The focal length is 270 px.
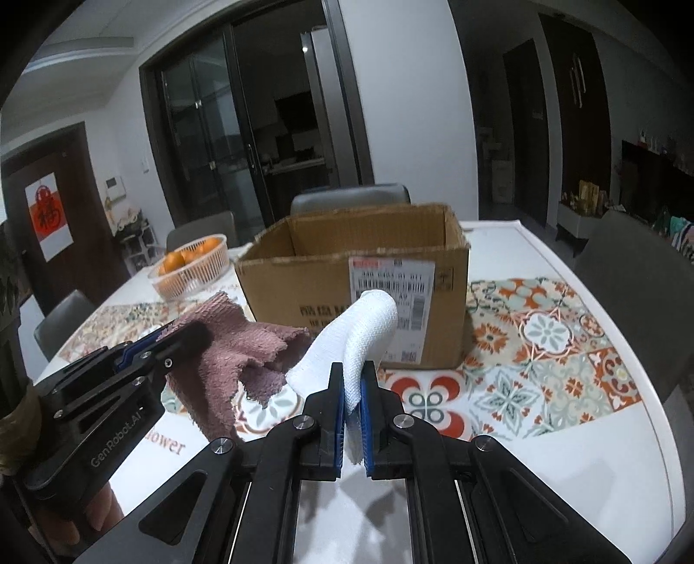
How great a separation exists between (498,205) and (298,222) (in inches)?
133.49

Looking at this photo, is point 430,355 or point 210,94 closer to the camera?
point 430,355

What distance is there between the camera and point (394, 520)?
0.527ft

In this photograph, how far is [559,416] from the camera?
0.19 m

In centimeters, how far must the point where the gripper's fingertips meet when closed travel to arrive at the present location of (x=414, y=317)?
13.3

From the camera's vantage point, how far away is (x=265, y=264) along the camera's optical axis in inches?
9.69

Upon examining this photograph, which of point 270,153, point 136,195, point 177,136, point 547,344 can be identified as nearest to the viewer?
point 547,344

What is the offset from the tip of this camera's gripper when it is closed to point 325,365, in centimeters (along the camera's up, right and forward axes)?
(0.1, -1.5, 0.9)

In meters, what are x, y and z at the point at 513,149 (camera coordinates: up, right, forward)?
(1.908, 2.074, 2.554)

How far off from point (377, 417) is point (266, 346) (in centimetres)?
9.8

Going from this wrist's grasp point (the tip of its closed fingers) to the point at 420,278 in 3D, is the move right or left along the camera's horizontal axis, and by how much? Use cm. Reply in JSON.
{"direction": "right", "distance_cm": 5.8}

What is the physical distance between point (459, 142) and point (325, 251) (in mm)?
1237

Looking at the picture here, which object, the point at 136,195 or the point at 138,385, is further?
the point at 136,195

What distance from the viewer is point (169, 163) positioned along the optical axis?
149.5 centimetres

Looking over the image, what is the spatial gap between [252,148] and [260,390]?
1.71 meters

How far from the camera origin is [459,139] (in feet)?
3.74

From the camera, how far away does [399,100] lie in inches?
42.61

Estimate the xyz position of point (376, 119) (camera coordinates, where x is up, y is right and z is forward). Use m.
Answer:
(0.936, 0.133, 1.165)

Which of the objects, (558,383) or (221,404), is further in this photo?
(558,383)

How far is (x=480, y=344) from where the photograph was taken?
11.96 inches

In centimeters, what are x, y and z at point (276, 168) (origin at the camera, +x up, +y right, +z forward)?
(177.8, -100.6, 324.3)

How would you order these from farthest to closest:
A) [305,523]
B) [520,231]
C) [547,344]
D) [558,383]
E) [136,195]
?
[136,195] → [520,231] → [547,344] → [558,383] → [305,523]

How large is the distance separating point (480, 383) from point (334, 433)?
0.794 ft

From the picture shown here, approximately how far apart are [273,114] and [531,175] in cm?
337.3

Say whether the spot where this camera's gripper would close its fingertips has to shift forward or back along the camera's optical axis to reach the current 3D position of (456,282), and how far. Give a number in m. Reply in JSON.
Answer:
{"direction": "forward", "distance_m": 0.088}

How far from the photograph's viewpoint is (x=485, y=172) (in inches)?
111.30

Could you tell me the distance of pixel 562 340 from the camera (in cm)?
27.1
